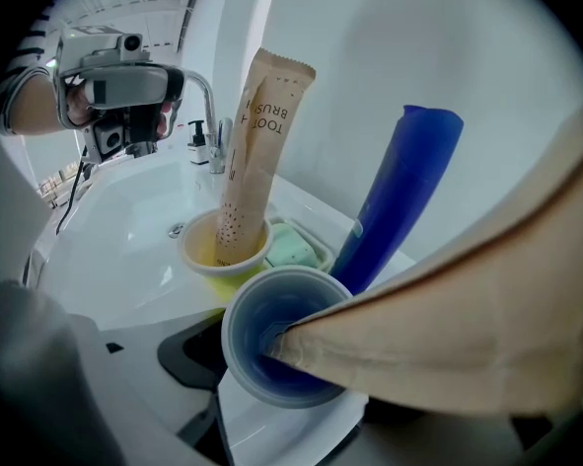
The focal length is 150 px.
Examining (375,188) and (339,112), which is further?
(339,112)

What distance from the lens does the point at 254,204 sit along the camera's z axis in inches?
4.21

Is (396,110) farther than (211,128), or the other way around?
(211,128)

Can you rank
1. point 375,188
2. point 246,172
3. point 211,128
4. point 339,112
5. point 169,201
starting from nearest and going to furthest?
point 375,188, point 246,172, point 339,112, point 211,128, point 169,201

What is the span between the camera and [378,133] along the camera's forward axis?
217mm

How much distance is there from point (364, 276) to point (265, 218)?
8.9 centimetres

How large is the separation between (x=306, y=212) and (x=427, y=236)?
0.219 meters

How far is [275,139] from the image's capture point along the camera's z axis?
0.091m

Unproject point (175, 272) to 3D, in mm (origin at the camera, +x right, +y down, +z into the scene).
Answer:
(-253, 86, 271)

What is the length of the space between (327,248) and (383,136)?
8.86 inches

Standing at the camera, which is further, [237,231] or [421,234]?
[421,234]

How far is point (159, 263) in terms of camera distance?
11.34 inches

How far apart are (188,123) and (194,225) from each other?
1.448 feet

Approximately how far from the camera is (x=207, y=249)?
0.388 feet

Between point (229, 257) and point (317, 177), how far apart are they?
0.307 meters

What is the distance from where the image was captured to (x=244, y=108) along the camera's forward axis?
0.262ft

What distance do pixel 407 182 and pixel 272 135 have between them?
0.084 metres

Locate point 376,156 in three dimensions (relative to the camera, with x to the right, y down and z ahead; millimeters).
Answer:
(157, -143, 237)

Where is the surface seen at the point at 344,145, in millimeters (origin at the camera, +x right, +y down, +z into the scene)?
(110, -183, 274)

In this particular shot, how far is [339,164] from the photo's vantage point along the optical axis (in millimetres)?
299

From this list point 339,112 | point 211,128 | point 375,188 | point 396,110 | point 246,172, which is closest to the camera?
point 375,188

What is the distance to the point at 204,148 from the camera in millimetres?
377

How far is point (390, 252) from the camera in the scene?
0.072m
